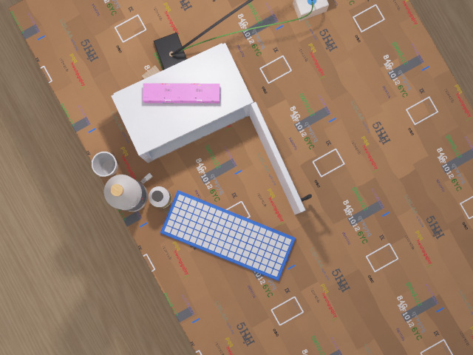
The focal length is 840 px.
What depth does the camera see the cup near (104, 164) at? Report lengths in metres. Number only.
2.38
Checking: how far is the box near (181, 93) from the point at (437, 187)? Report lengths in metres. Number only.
0.79
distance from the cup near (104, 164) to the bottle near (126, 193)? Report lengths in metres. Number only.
0.31
